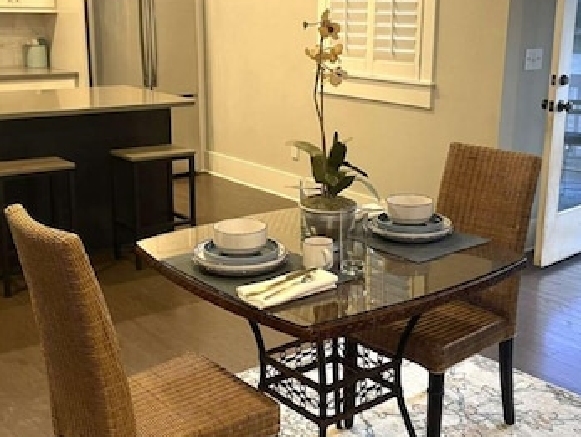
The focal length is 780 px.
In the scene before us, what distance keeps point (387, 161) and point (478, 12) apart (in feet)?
3.92

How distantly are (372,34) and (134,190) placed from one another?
1847 millimetres

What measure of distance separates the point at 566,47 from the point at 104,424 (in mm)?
3465

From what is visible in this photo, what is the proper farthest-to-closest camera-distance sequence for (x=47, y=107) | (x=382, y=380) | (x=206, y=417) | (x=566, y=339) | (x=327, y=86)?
(x=327, y=86), (x=47, y=107), (x=566, y=339), (x=382, y=380), (x=206, y=417)

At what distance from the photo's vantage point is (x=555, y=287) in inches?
169

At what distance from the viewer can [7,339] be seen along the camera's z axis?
11.9 ft

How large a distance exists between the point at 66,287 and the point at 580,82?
12.1ft

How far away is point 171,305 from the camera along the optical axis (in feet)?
13.2

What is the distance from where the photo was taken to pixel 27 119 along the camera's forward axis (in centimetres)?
449

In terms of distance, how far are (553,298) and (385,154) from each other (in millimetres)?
1581

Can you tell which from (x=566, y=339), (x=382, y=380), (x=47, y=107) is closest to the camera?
(x=382, y=380)

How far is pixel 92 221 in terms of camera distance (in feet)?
16.0

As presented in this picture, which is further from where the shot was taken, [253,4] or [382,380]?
[253,4]

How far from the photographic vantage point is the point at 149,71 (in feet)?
21.1

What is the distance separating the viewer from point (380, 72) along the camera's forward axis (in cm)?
509

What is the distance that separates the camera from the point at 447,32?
4609 millimetres

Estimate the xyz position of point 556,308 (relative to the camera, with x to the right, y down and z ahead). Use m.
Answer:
(1.37, 0.47, 3.98)

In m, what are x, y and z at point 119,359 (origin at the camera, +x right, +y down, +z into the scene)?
(-0.39, 0.32, 1.81)

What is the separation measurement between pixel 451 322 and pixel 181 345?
142cm

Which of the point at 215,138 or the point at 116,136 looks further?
the point at 215,138

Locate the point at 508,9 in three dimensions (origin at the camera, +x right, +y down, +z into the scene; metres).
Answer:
(1.20, -1.15, 4.26)

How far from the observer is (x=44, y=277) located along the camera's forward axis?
70.2 inches

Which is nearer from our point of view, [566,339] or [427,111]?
[566,339]
